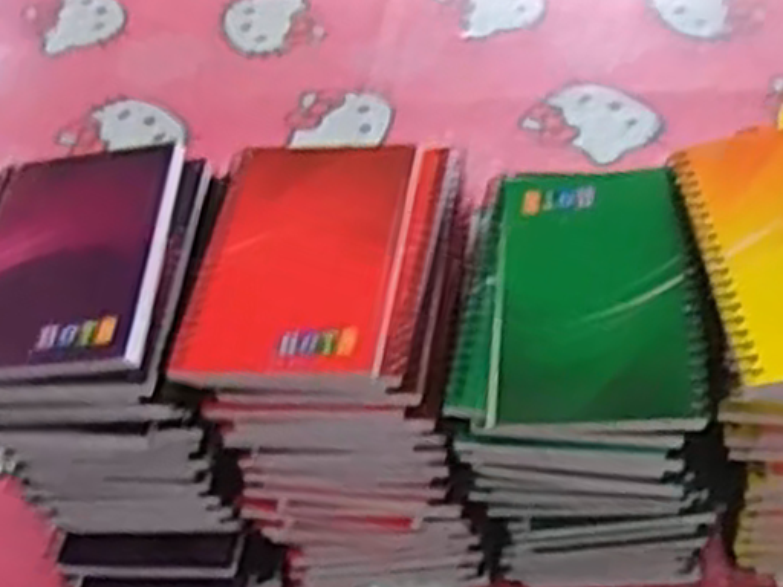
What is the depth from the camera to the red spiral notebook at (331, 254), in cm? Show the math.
Edges: (168, 377), (451, 152)
Actual size parallel to the image plane: about 15.0 cm
Size in pixels = sqrt((451 - 168)^2 + (377 - 152)^2) = 362 px
Focal length: about 1180 px
Distance from the camera = focal length * actual size / size in pixels = 1180 * 15.0 / 362 = 48.9 cm
